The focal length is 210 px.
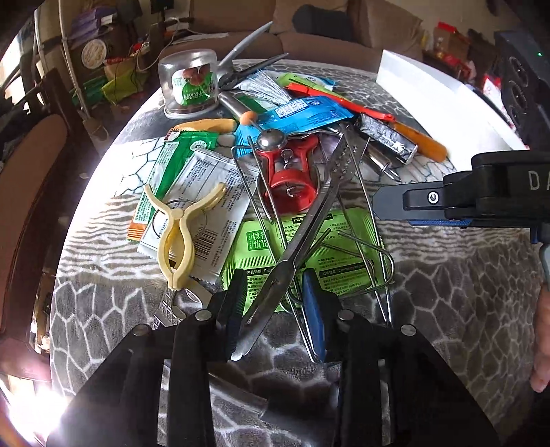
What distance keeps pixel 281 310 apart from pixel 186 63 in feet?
0.919

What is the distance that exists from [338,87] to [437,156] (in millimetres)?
240

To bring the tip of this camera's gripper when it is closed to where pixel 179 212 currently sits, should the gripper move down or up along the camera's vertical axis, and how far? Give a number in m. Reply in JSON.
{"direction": "up", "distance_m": 0.041}

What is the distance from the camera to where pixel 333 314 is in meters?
0.078

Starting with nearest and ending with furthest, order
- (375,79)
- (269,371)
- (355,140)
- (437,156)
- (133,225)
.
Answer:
(269,371), (133,225), (355,140), (437,156), (375,79)

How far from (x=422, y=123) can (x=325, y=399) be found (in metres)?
0.431

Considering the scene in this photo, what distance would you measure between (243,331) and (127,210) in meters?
0.150

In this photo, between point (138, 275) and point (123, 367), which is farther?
point (138, 275)

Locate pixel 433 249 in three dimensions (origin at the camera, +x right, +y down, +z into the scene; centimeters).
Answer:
(14.7, 2.6, 15.4)

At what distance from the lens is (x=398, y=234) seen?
16.2cm

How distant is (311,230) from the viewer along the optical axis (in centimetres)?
13.0

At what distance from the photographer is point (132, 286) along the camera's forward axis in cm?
12.5

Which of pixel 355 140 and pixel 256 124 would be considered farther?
pixel 256 124

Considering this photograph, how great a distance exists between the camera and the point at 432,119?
26.2 cm

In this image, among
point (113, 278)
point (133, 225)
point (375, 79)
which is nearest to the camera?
point (113, 278)

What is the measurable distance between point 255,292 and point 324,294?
0.173 ft

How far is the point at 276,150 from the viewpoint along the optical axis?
17.7 cm

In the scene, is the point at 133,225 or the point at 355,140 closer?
the point at 133,225

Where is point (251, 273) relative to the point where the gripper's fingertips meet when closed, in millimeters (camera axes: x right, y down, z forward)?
(-15, 0, 6)

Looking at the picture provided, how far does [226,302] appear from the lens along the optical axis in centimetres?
8.6

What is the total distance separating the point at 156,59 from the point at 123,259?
112.0 cm

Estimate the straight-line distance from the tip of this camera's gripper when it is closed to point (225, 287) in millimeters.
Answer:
32

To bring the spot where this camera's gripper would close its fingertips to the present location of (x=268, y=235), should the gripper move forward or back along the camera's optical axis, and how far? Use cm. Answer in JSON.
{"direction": "forward", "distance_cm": 2.2}

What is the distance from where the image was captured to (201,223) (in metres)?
0.150

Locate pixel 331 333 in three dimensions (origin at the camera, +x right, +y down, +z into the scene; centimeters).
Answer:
(2.2, 4.2, 6.9)

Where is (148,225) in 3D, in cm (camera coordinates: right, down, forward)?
(-9.7, 0.3, 14.5)

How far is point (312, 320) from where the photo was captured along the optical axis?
3.38 inches
